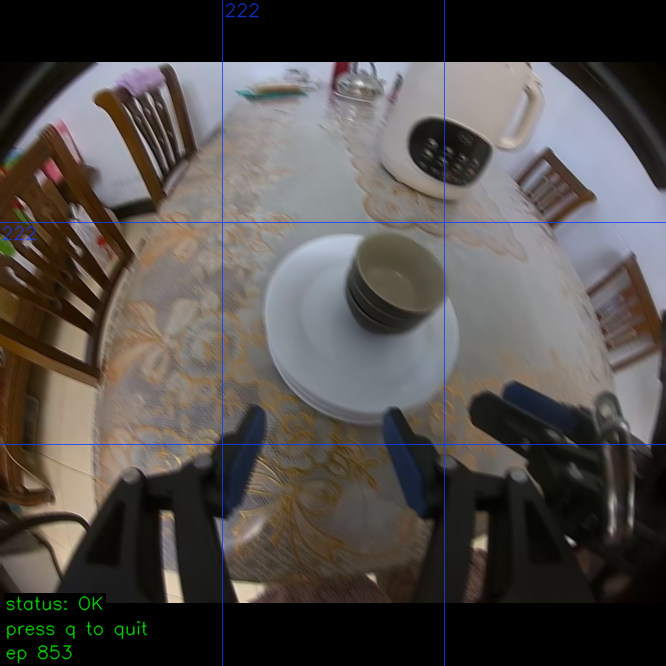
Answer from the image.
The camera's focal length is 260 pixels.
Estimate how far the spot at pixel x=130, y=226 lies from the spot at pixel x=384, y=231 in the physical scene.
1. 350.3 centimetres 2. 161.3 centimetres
2
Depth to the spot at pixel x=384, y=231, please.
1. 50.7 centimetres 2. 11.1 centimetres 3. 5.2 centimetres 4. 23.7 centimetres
4
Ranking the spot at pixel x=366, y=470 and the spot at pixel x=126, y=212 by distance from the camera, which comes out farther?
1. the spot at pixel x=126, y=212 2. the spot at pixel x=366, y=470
1
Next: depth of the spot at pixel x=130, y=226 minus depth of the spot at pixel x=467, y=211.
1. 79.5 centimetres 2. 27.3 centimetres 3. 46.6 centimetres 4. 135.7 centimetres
1
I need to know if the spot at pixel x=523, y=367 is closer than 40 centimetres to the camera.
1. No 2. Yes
2
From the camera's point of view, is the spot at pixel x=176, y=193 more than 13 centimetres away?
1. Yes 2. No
1
